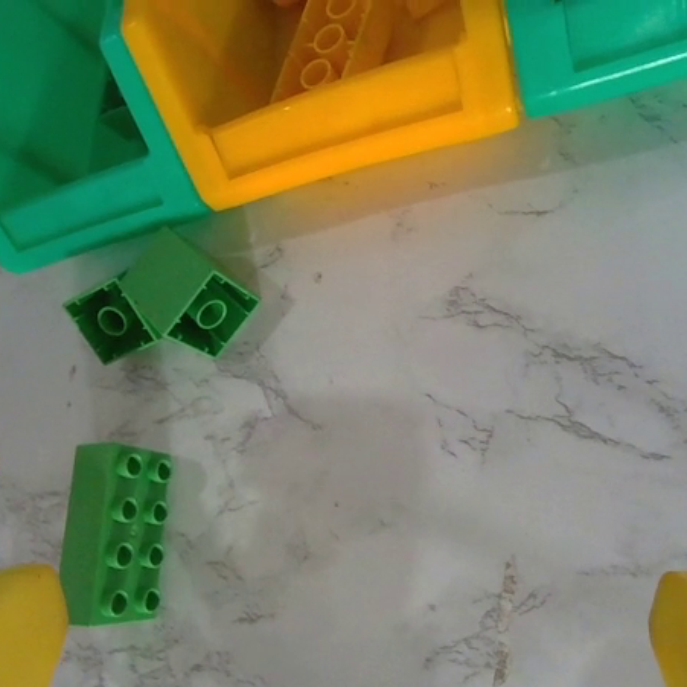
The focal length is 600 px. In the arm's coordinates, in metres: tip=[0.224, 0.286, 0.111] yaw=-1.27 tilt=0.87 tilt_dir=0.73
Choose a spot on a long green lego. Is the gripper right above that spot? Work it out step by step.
Long green lego: pixel (113, 555)
Going straight down, the gripper lands at: (508, 592)
Gap right in the picture: about -0.129 m
Gap up in the picture: about 0.011 m
Picture right, in the arm's axes = (cos(yaw), sin(yaw)) = (cos(-1.27), sin(-1.27)) = (0.296, -0.955)
Picture up, in the arm's axes = (-sin(yaw), cos(yaw)) = (0.955, 0.296)
Move = gap right * picture right + gap up * picture up = -0.129 * (0.296, -0.955) + 0.011 * (0.955, 0.296) = (-0.028, 0.126) m
New position = tip + move = (0.224, 0.286) + (-0.028, 0.126) = (0.196, 0.412) m
Length of the move = sqrt((-0.028)^2 + 0.126^2) = 0.129 m
Lined up (within 0.02 m)? 0.129 >= 0.02, so no
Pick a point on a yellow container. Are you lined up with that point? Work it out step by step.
Yellow container: pixel (210, 57)
Going straight down, the gripper lands at: (508, 592)
Gap right in the picture: about -0.086 m
Gap up in the picture: about 0.194 m
Picture right, in the arm's axes = (cos(yaw), sin(yaw)) = (cos(-1.27), sin(-1.27)) = (0.296, -0.955)
Picture up, in the arm's axes = (-sin(yaw), cos(yaw)) = (0.955, 0.296)
Move = gap right * picture right + gap up * picture up = -0.086 * (0.296, -0.955) + 0.194 * (0.955, 0.296) = (0.160, 0.140) m
New position = tip + move = (0.224, 0.286) + (0.160, 0.140) = (0.384, 0.426) m
Length of the move = sqrt(0.160^2 + 0.140^2) = 0.213 m
Lined up (within 0.02 m)? 0.213 >= 0.02, so no
